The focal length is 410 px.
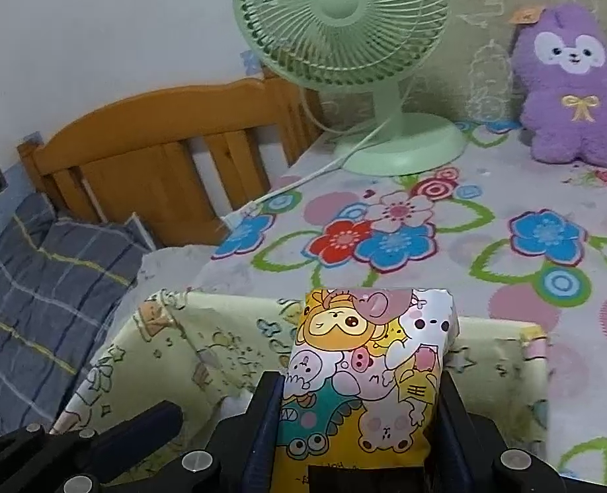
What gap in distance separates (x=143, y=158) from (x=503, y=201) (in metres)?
0.724

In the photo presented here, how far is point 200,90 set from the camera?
2.184 feet

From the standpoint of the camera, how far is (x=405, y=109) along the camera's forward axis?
0.590 metres

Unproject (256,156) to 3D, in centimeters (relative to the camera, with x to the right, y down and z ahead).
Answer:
(-8.7, -16.5, 73.2)

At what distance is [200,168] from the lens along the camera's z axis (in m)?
0.809

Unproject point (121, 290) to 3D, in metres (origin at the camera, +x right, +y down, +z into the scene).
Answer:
(-0.370, 0.082, 0.767)

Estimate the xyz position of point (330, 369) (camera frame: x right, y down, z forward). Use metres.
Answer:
(0.007, 0.033, 0.107)

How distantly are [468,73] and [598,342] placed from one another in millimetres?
439

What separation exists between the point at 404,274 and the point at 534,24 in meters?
0.370

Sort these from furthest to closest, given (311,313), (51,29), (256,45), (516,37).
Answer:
(51,29)
(516,37)
(256,45)
(311,313)

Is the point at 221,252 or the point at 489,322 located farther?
the point at 221,252

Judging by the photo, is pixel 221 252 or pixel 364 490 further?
pixel 221 252

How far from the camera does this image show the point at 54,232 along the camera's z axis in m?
0.917

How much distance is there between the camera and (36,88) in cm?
86.8

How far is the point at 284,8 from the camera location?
347mm

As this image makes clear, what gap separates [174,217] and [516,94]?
2.393ft

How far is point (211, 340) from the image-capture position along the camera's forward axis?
21.2 cm

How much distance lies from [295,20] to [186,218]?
61.1cm

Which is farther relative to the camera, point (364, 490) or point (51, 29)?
point (51, 29)

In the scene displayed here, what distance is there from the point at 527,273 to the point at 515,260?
0.061ft

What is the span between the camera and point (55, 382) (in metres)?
0.649

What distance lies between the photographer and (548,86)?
0.380 meters

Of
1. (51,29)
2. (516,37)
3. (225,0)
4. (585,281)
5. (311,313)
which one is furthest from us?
(51,29)
